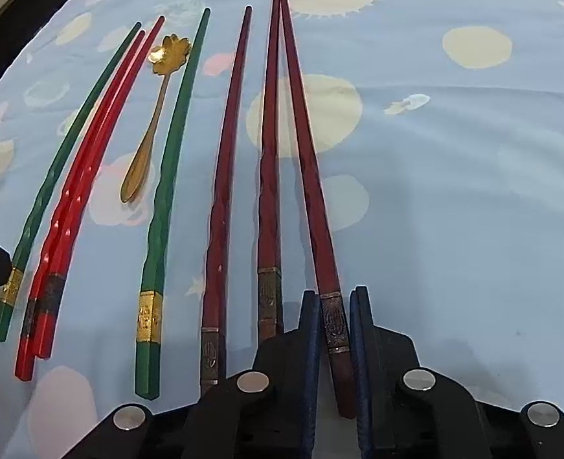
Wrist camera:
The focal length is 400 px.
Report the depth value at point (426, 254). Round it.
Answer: Roughly 13 cm from the viewpoint.
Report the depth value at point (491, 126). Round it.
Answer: Roughly 14 cm from the viewpoint.
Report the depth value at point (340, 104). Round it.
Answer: Roughly 17 cm from the viewpoint.
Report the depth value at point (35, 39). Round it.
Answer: Roughly 35 cm from the viewpoint.
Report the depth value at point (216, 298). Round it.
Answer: Roughly 14 cm from the viewpoint.
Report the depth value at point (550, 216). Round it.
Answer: Roughly 12 cm from the viewpoint.
